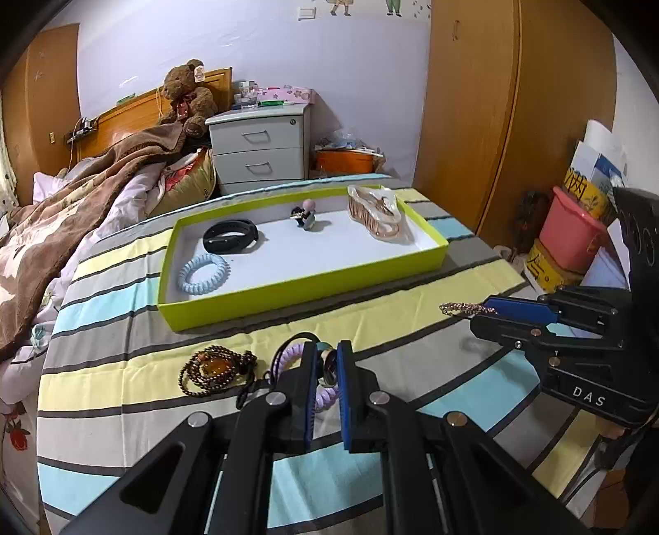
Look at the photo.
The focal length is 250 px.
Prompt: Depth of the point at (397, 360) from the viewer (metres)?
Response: Somewhere near 0.179 m.

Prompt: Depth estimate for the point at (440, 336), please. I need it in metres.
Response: Close to 0.194 m.

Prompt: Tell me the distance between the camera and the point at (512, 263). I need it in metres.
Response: Estimated at 0.710 m.

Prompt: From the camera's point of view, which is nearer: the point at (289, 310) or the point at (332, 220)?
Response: It looks like the point at (289, 310) is nearer.

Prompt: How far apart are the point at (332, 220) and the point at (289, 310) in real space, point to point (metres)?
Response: They're about 0.149 m apart.

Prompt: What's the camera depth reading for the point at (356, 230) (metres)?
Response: 0.299 m.

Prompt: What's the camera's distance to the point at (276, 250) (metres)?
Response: Around 0.266 m.

